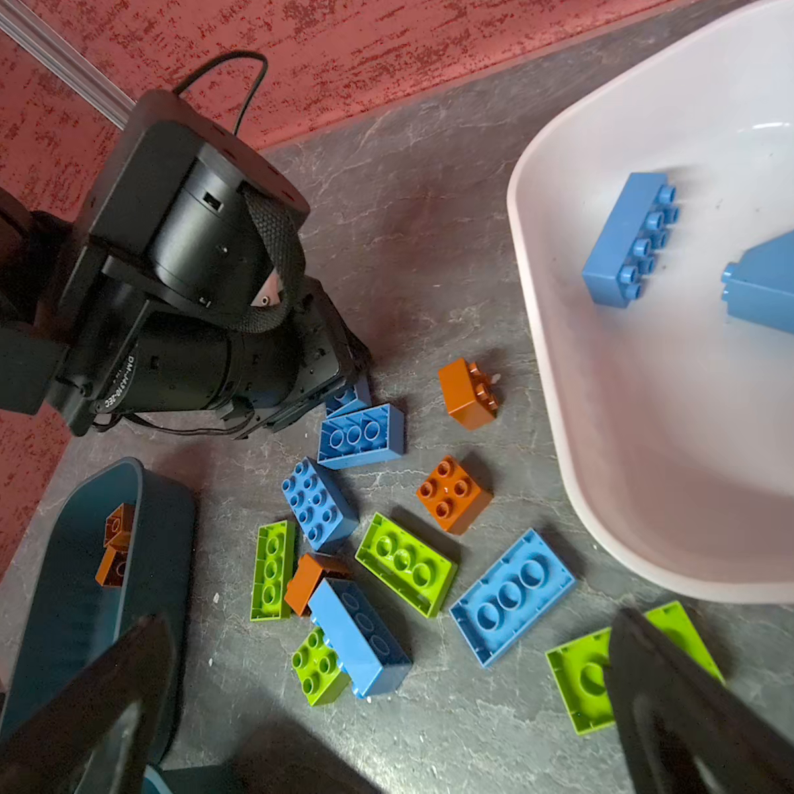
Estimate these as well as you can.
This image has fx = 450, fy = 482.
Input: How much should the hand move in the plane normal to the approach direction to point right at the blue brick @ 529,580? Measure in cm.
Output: right: 7.9, down: 10.3
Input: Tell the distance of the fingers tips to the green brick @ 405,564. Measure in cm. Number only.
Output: 19.2
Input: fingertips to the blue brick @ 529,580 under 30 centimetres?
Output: yep
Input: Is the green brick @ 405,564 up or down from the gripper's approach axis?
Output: down
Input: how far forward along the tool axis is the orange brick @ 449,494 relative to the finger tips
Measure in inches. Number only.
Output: 5.8
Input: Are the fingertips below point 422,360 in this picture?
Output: yep
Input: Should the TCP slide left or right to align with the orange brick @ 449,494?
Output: right
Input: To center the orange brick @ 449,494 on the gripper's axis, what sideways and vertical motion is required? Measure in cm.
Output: right: 4.3, down: 8.6
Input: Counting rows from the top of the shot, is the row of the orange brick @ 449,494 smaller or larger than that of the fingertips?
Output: smaller
